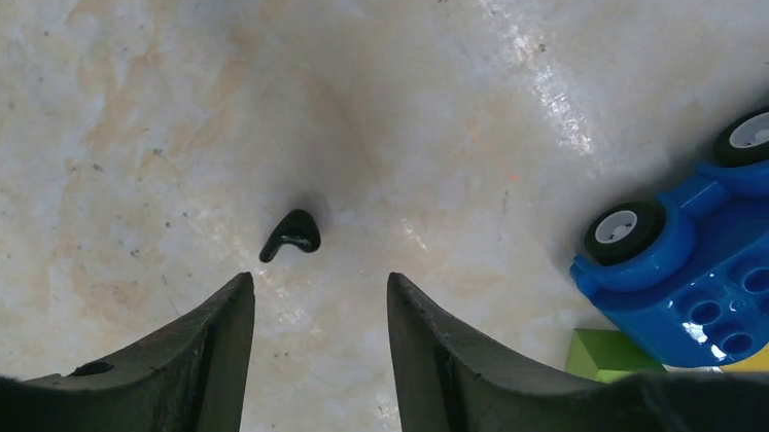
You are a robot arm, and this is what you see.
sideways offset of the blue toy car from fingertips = 11.2 cm to the right
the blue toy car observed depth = 13.9 cm
